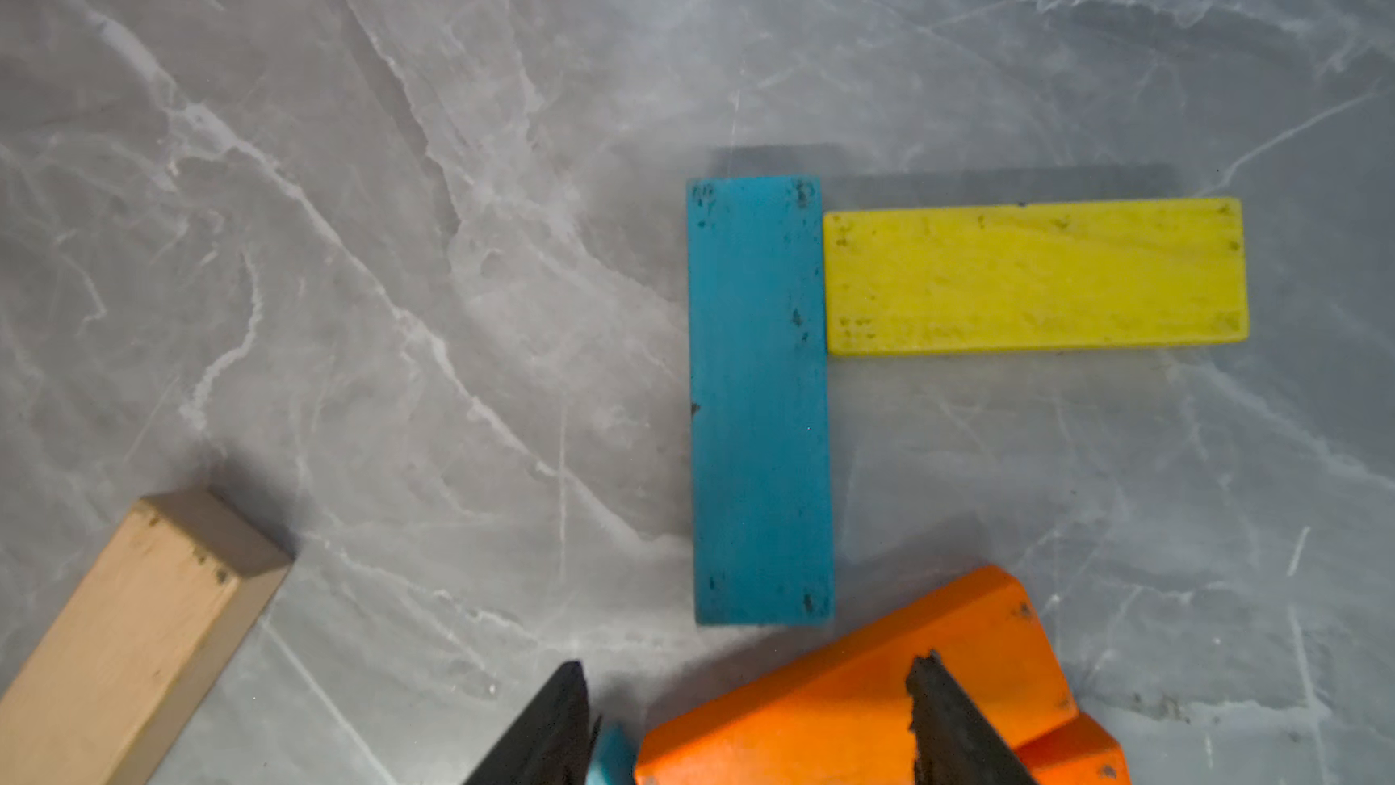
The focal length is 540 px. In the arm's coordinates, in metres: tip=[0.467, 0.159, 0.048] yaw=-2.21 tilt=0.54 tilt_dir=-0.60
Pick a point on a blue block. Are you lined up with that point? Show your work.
Blue block: at (762, 403)
Where the gripper would land: (759, 622)
Gap right in the image ≈ 0.001 m
Gap up in the image ≈ 0.048 m
Image right, in the arm's axes = (cos(yaw), sin(yaw)) = (cos(-2.21), sin(-2.21)) = (-0.597, -0.803)
Image up, in the arm's axes = (-sin(yaw), cos(yaw)) = (0.803, -0.597)
Move = gap right * image right + gap up * image up = 0.001 * (-0.597, -0.803) + 0.048 * (0.803, -0.597) = (0.038, -0.029) m
New position = tip + move = (0.467, 0.159) + (0.038, -0.029) = (0.505, 0.130) m
Length of the move = sqrt(0.038^2 + (-0.029)^2) = 0.048 m
Lined up (within 0.02 m)? 0.048 >= 0.02, so no
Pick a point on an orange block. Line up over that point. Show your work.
Orange block: at (831, 738)
Where the gripper would land: (759, 622)
Gap right in the image ≈ 0.015 m
Gap up in the image ≈ -0.019 m
Image right, in the arm's axes = (cos(yaw), sin(yaw)) = (cos(-2.21), sin(-2.21)) = (-0.597, -0.803)
Image up, in the arm's axes = (-sin(yaw), cos(yaw)) = (0.803, -0.597)
Move = gap right * image right + gap up * image up = 0.015 * (-0.597, -0.803) + (-0.019) * (0.803, -0.597) = (-0.024, -0.001) m
New position = tip + move = (0.467, 0.159) + (-0.024, -0.001) = (0.443, 0.158) m
Length of the move = sqrt((-0.024)^2 + (-0.001)^2) = 0.024 m
Lined up before moving (within 0.02 m)? 0.024 >= 0.02, so no
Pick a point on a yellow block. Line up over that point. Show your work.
Yellow block: at (1032, 274)
Where the gripper would land: (759, 622)
Gap right in the image ≈ 0.059 m
Gap up in the image ≈ 0.074 m
Image right, in the arm's axes = (cos(yaw), sin(yaw)) = (cos(-2.21), sin(-2.21)) = (-0.597, -0.803)
Image up, in the arm's axes = (-sin(yaw), cos(yaw)) = (0.803, -0.597)
Move = gap right * image right + gap up * image up = 0.059 * (-0.597, -0.803) + 0.074 * (0.803, -0.597) = (0.024, -0.092) m
New position = tip + move = (0.467, 0.159) + (0.024, -0.092) = (0.491, 0.067) m
Length of the move = sqrt(0.024^2 + (-0.092)^2) = 0.095 m
Lined up before moving (within 0.02 m)? 0.095 >= 0.02, so no
